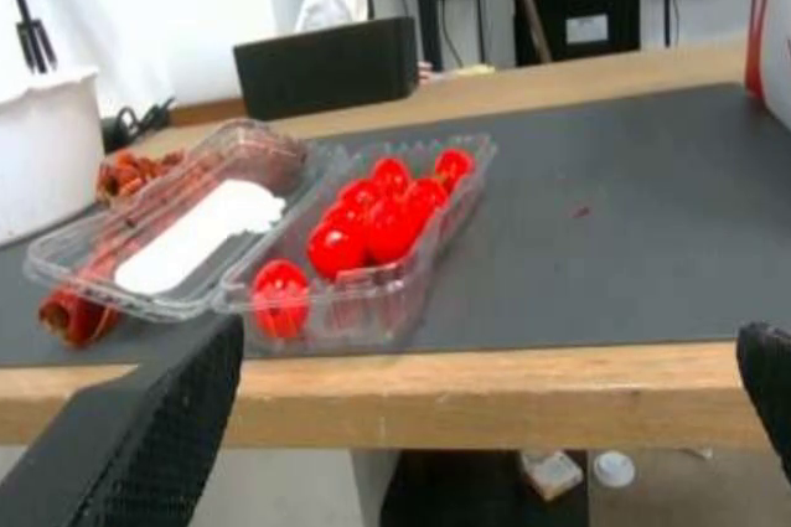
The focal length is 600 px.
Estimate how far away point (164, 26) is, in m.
0.905
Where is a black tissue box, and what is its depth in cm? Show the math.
Pixel: (358, 63)
Opposite edges: (242, 84), (416, 53)
Span in the image = √((416 − 242)² + (84 − 53)²) = 177 px
Actual span ≈ 23.6 cm
Depth = focal length × actual span ÷ span in the image = 600 × 23.6 ÷ 177 = 80.0 cm
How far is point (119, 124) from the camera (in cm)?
85.5
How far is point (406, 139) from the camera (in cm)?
59.9
